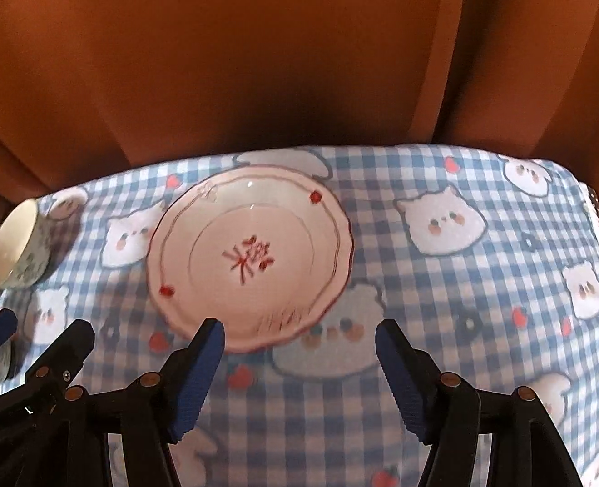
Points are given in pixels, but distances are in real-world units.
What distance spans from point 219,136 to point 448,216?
276mm

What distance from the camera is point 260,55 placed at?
21.9cm

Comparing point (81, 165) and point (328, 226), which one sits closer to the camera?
point (328, 226)

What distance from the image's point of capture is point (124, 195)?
1.012 feet

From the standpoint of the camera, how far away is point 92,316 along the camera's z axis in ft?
0.74

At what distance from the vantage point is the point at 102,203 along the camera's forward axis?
306 mm

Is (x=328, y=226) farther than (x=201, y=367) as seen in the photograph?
Yes

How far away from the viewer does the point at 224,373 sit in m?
0.20

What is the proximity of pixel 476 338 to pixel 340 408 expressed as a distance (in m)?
0.13

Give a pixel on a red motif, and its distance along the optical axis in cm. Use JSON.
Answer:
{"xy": [251, 259], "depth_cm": 24.5}

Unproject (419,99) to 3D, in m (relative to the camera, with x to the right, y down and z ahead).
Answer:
(0.128, -0.155, 0.252)

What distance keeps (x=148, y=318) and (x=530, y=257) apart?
0.40 meters

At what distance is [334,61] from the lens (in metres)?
0.22

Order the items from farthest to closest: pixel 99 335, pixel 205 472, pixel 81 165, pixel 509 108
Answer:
pixel 81 165
pixel 509 108
pixel 99 335
pixel 205 472

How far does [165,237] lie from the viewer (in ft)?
0.77

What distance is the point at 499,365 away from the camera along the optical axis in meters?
0.18

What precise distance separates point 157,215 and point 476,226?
1.157 feet

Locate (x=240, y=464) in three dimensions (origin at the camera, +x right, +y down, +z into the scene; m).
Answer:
(-0.045, 0.167, 0.160)
